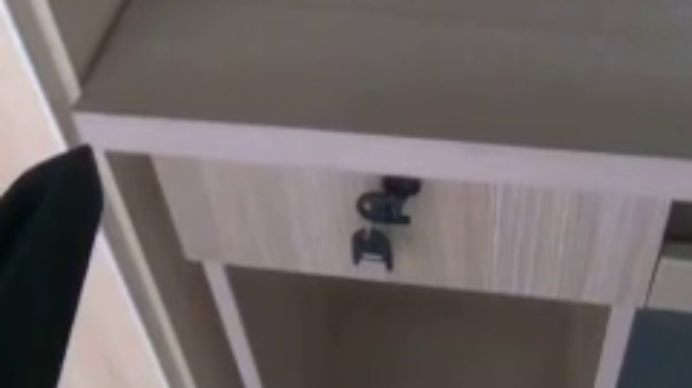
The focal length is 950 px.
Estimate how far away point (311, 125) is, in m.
0.48
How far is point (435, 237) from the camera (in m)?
0.55
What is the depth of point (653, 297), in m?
0.57
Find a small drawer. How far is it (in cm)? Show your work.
Location: (515, 239)
Endpoints: (169, 206), (655, 253)
Span in the image = √((655 − 169)² + (253 − 206)²) = 488 px
True span ≈ 28.4 cm
Depth = focal length × true span / span in the image = 950 × 28.4 / 488 = 55.3 cm
